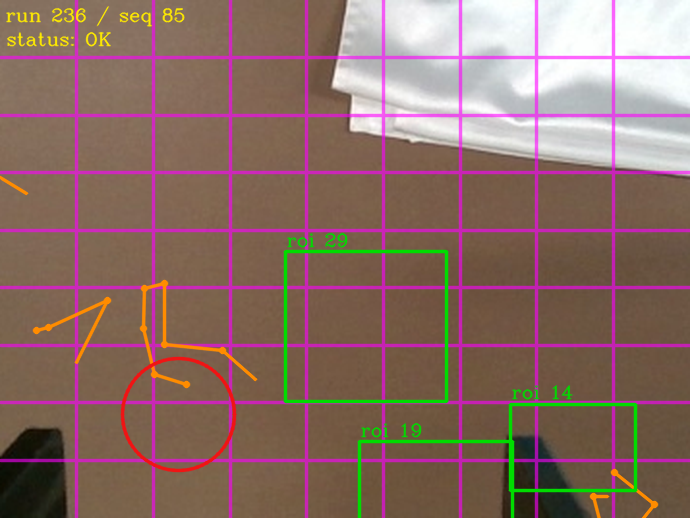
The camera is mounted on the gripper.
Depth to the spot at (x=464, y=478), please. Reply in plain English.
It's about 61.9 cm away.
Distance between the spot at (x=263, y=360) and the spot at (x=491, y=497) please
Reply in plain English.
Roughly 21.5 cm in a straight line.
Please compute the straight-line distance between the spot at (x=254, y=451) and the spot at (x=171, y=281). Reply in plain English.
It comes to 15.2 cm.
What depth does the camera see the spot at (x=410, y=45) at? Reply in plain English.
Depth: 53.5 cm.
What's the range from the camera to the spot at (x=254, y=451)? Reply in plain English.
The spot at (x=254, y=451) sits about 61.1 cm away.
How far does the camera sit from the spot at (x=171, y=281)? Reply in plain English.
Approximately 57.9 cm.
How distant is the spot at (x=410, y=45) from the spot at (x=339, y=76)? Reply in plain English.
My estimate is 5.8 cm.
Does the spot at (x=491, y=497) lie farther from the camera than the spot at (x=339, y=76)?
Yes
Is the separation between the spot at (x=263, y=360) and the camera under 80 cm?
Yes
